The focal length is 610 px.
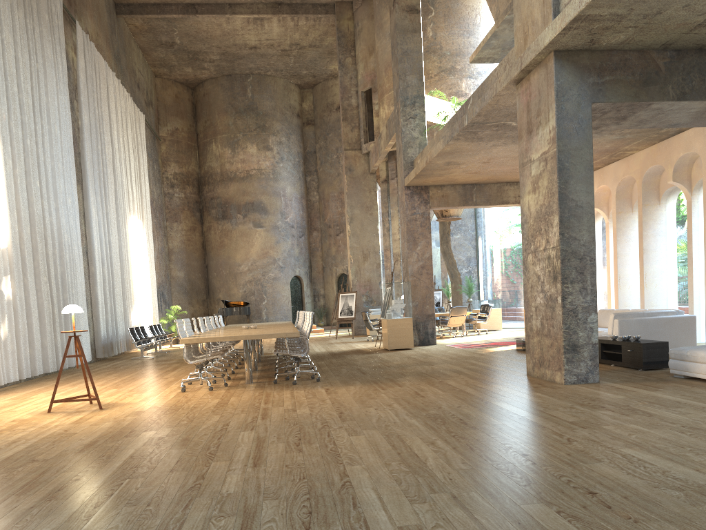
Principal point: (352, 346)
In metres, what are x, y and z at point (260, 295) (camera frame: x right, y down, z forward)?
(-4.21, -2.36, 27.52)

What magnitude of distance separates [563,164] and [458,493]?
5.02 metres

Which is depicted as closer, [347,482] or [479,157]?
[347,482]

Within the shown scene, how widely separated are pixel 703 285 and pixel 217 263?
26.7 m

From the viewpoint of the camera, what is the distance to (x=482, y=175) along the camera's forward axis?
13765 mm

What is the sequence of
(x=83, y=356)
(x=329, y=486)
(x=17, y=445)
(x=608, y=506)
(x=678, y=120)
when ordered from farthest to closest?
(x=678, y=120) → (x=83, y=356) → (x=17, y=445) → (x=329, y=486) → (x=608, y=506)

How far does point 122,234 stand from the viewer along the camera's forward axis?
60.9ft

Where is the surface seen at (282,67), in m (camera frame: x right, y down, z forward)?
(-3.07, -12.16, 26.36)

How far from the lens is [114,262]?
1751 cm

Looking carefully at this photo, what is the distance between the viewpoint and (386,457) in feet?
14.0

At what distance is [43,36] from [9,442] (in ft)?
36.0

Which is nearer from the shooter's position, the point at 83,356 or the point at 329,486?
the point at 329,486

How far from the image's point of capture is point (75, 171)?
48.0 feet

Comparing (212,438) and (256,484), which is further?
(212,438)

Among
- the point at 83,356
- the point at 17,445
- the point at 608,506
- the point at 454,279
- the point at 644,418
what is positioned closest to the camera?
the point at 608,506

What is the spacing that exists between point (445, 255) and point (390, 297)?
95.8 ft

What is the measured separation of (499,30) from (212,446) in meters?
10.3

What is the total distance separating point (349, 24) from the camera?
21024 millimetres

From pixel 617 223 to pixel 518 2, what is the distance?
6776mm

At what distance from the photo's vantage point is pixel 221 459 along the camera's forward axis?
14.7 feet

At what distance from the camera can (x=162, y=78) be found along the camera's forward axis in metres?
26.8

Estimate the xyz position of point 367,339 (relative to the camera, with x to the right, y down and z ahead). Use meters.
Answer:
(0.42, -0.21, 17.99)

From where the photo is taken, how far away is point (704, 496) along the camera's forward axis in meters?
3.12
